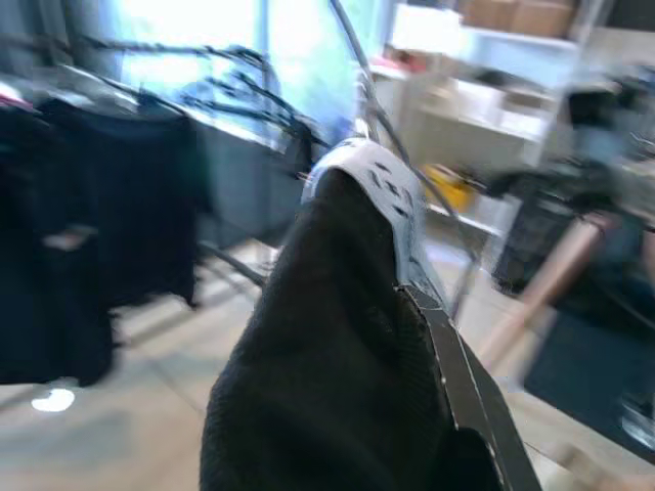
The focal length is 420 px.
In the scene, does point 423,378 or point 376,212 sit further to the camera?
point 376,212

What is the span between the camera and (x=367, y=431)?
0.076 m

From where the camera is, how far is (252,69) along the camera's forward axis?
3.506ft

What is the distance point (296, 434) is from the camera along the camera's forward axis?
0.229 feet

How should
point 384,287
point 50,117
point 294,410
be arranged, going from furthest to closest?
point 50,117 > point 384,287 > point 294,410

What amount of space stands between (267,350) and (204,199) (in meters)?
0.886

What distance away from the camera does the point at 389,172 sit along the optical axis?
5.78 inches

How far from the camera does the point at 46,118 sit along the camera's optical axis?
30.43 inches

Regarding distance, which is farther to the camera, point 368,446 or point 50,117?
point 50,117

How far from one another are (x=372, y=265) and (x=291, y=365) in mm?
37

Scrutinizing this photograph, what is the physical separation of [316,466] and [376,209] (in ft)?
0.266

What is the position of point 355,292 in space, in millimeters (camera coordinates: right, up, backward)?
(6, -12, -102)

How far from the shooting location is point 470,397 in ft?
0.224

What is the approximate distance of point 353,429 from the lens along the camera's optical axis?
0.073 meters

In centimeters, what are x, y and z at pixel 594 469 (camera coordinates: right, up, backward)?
(67.7, -58.0, -104.7)

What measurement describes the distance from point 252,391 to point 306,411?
0.034 ft

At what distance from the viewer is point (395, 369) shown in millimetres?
88

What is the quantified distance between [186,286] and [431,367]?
0.969m

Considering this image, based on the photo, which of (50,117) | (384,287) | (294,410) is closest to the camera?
(294,410)

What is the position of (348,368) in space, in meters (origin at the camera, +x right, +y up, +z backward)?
(0.004, -0.026, -0.085)

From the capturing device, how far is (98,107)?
0.822 m

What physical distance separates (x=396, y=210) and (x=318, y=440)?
0.084m
